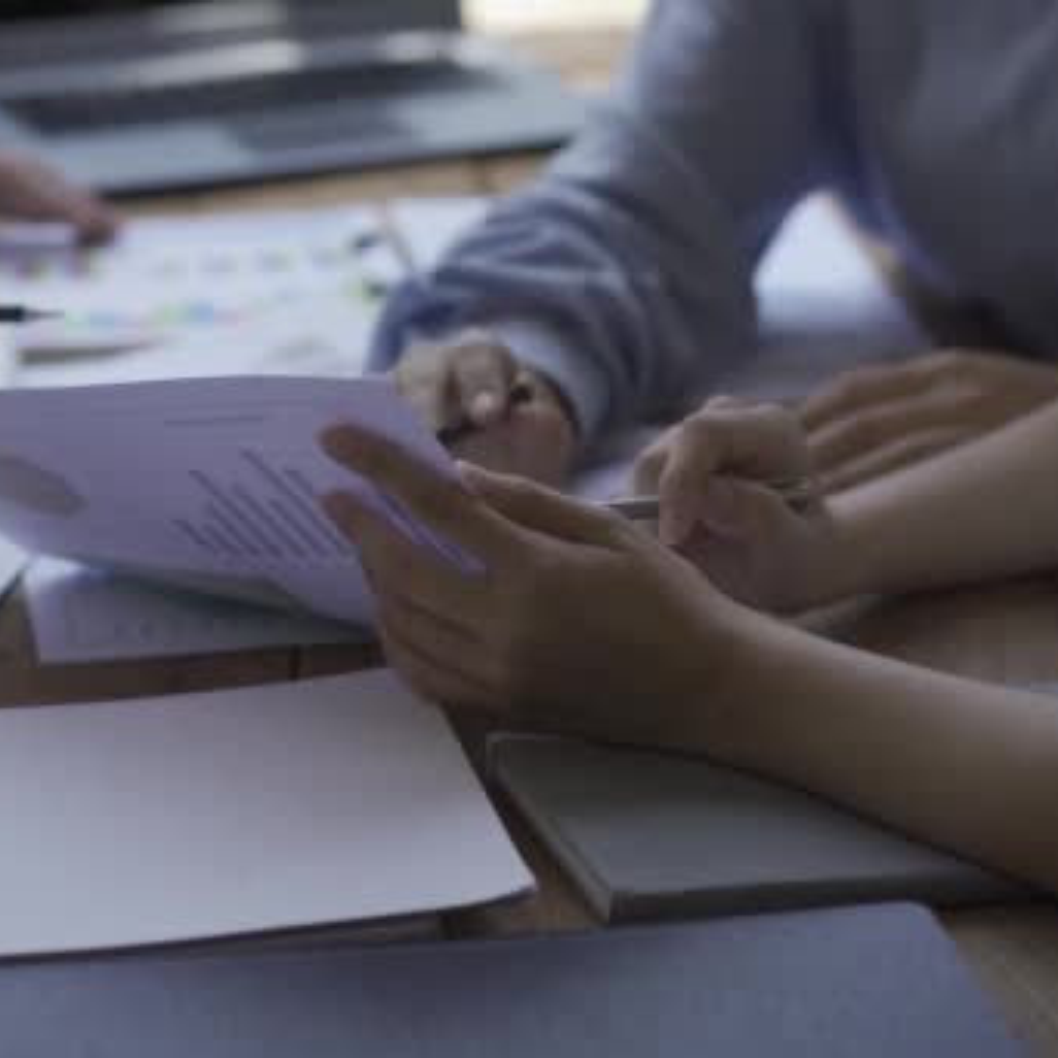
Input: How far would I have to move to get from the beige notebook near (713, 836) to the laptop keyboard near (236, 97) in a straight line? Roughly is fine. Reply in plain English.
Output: Straight-line distance, the beige notebook near (713, 836) to the laptop keyboard near (236, 97): 0.8 metres.
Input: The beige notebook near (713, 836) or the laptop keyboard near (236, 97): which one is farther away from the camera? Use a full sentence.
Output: Comparing the beige notebook near (713, 836) with the laptop keyboard near (236, 97), the object at greater depth is the laptop keyboard.
